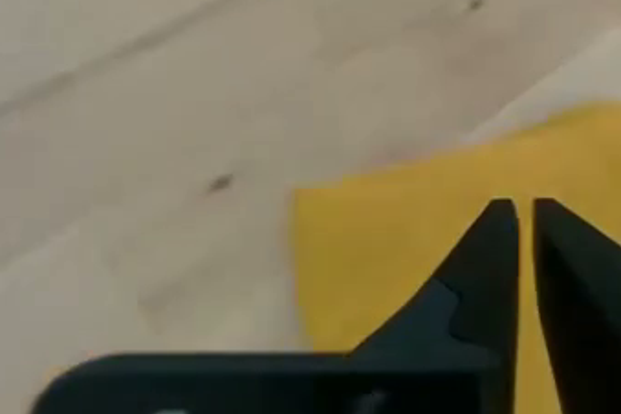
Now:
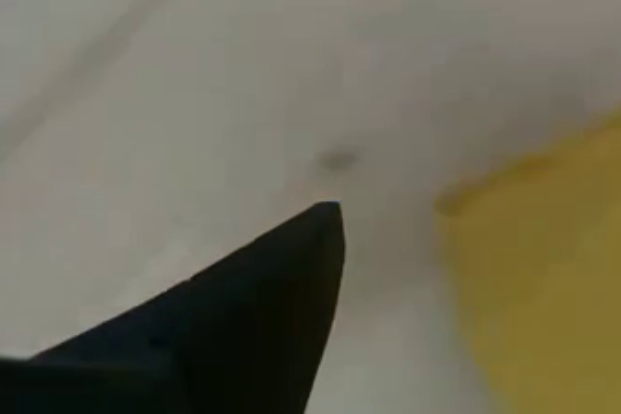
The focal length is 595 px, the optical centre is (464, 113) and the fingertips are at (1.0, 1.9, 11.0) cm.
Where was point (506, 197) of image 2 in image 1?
[339, 203]
